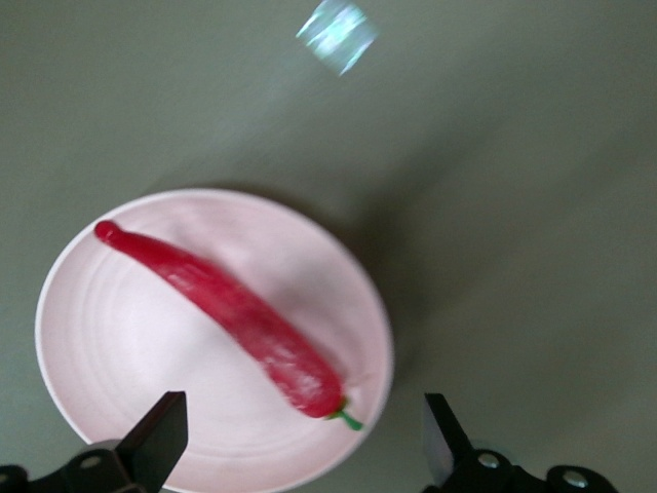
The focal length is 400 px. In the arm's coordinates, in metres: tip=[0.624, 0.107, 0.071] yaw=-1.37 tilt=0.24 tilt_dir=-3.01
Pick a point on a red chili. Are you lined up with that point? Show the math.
Red chili: at (300, 372)
Spot straight below the gripper: (315, 318)
Error right in the picture ≈ -0.008 m
Error up in the picture ≈ -0.023 m
Picture right, in the arm's axes = (cos(yaw), sin(yaw)) = (cos(-1.37), sin(-1.37)) = (0.199, -0.980)
Picture up, in the arm's axes = (-sin(yaw), cos(yaw)) = (0.980, 0.199)
Move = error right × picture right + error up × picture up = -0.008 × (0.199, -0.980) + (-0.023) × (0.980, 0.199) = (-0.024, 0.003) m
New position = tip + move = (0.624, 0.107) + (-0.024, 0.003) = (0.600, 0.110) m
Distance to move = √((-0.024)² + 0.003²) = 0.024 m
Lined up (within 0.02 m)? 0.024 ≥ 0.02, so no
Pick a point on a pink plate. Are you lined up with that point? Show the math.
Pink plate: at (121, 341)
Spot straight below the gripper: (315, 318)
Error right in the picture ≈ -0.119 m
Error up in the picture ≈ -0.017 m
Picture right, in the arm's axes = (cos(yaw), sin(yaw)) = (cos(-1.37), sin(-1.37)) = (0.199, -0.980)
Picture up, in the arm's axes = (-sin(yaw), cos(yaw)) = (0.980, 0.199)
Move = error right × picture right + error up × picture up = -0.119 × (0.199, -0.980) + (-0.017) × (0.980, 0.199) = (-0.040, 0.113) m
New position = tip + move = (0.624, 0.107) + (-0.040, 0.113) = (0.584, 0.220) m
Distance to move = √((-0.040)² + 0.113²) = 0.120 m
Lined up (within 0.02 m)? 0.120 ≥ 0.02, so no
